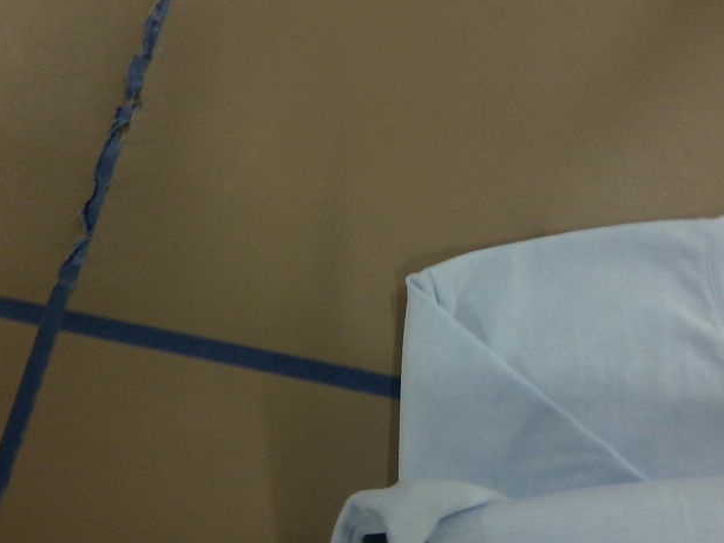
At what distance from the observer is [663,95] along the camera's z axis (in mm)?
300

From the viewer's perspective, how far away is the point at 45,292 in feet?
0.87

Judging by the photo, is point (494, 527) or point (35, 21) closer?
point (494, 527)

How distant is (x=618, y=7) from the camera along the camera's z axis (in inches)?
12.38

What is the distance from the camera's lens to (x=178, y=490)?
9.52 inches

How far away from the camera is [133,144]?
0.937ft

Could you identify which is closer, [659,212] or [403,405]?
[403,405]

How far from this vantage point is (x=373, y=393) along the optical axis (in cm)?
25.5

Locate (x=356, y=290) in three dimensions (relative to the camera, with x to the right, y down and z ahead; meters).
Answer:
(-0.003, 0.009, 0.268)

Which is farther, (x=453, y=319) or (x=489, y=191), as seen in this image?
(x=489, y=191)

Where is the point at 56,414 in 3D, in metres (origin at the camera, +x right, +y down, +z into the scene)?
(-0.140, 0.065, 0.249)

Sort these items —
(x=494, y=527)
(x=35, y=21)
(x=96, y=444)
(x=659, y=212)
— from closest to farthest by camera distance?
(x=494, y=527)
(x=96, y=444)
(x=659, y=212)
(x=35, y=21)

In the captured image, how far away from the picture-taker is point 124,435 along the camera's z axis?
0.812 ft

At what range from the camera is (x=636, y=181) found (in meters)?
0.29

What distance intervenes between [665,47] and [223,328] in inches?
11.22

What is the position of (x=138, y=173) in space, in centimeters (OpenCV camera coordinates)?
(-11.5, -5.0, 28.1)

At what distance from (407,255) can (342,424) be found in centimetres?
8.8

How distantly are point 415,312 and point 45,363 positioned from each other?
0.17 m

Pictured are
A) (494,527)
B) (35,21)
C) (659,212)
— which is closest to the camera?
(494,527)

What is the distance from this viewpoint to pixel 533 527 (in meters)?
0.21

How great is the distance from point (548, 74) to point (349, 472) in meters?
0.23

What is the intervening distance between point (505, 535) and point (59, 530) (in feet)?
0.62

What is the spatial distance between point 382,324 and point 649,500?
5.21 inches
